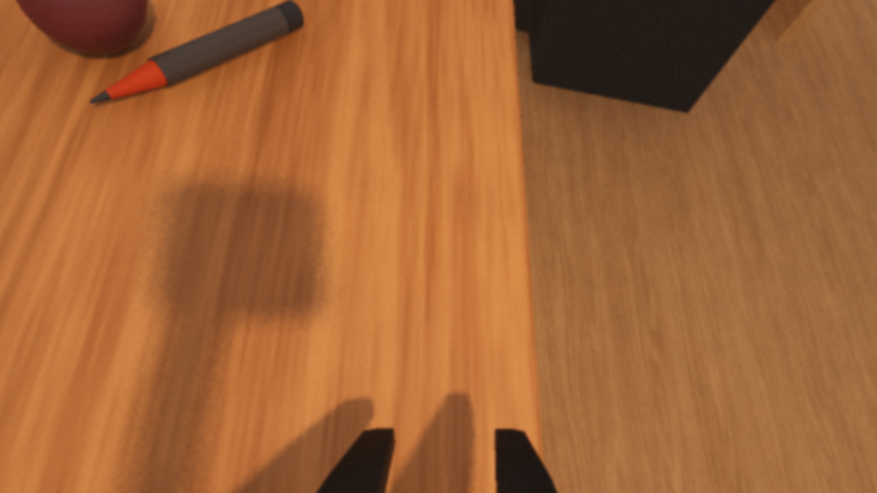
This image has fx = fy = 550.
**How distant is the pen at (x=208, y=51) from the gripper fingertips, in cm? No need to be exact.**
I estimate 17cm.

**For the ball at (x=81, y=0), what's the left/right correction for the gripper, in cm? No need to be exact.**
About 12cm to the left, I think.

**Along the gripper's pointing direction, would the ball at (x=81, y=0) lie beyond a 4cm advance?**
yes

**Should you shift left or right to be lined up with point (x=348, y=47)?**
I'm going with left.

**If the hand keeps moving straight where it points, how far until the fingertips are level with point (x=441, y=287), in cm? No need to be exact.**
Roughly 7cm.

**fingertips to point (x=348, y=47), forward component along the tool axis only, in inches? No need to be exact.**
Around 6in to go.

